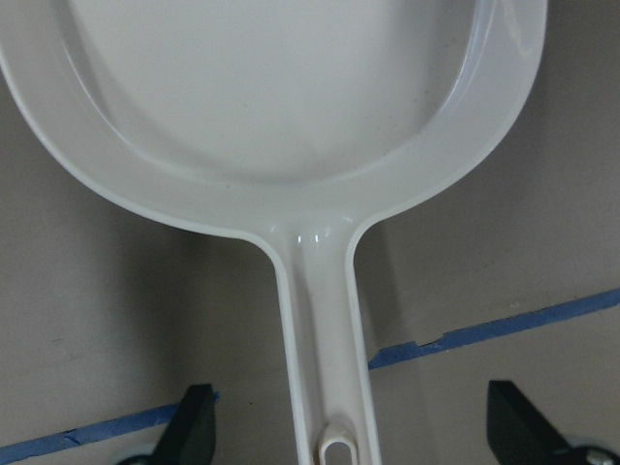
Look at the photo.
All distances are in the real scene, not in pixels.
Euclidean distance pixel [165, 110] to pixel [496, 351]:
21.4 centimetres
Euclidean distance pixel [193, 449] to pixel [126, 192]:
9.6 centimetres
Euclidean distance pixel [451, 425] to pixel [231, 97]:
21.3 centimetres
